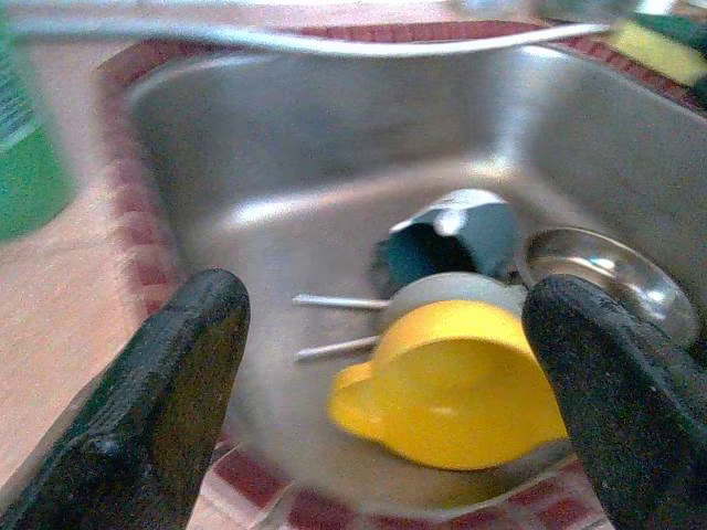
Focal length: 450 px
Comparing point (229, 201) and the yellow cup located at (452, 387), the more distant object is point (229, 201).
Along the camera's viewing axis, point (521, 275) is 33.9 centimetres out.
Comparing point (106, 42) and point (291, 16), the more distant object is point (291, 16).
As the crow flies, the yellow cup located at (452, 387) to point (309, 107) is 23.9 centimetres.
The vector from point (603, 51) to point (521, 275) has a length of 21.7 centimetres.
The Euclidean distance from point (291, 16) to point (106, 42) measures 14.1 centimetres.
